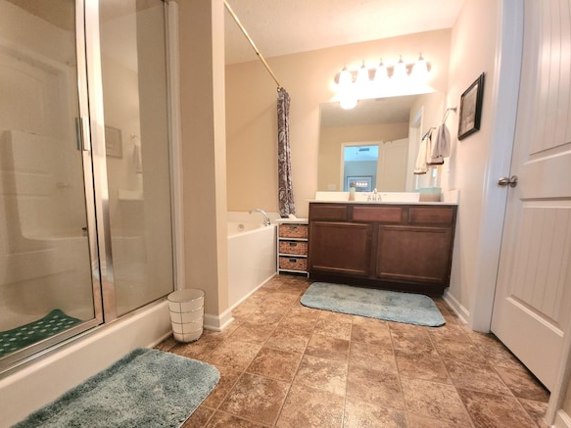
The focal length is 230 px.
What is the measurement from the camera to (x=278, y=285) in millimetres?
2180

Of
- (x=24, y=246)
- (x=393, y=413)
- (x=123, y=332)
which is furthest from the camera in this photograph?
(x=24, y=246)

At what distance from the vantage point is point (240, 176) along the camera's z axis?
2893 mm

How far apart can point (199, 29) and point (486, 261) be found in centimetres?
213

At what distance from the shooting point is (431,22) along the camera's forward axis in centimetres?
213

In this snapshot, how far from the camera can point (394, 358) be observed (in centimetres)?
118

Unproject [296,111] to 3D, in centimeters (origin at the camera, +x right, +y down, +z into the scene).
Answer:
(11, -119, 267)

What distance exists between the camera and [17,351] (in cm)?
81

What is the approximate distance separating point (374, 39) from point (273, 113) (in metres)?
1.24

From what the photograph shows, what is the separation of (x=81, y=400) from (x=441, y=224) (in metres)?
2.38

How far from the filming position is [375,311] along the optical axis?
1681 mm

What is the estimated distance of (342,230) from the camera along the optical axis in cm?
215

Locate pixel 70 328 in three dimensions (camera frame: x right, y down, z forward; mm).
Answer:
(-957, 507, 982)

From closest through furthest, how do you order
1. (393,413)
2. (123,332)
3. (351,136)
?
1. (393,413)
2. (123,332)
3. (351,136)

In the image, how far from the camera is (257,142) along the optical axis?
2807 millimetres

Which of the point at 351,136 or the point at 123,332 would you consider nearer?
the point at 123,332

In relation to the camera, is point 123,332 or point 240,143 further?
point 240,143

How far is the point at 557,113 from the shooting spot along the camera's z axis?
1026 millimetres

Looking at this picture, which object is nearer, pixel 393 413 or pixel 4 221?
pixel 393 413

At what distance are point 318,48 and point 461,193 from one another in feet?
6.71

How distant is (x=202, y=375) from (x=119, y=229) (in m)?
0.87

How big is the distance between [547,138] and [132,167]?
207cm

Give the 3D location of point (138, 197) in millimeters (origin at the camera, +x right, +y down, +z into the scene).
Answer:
(-872, -98, 1328)
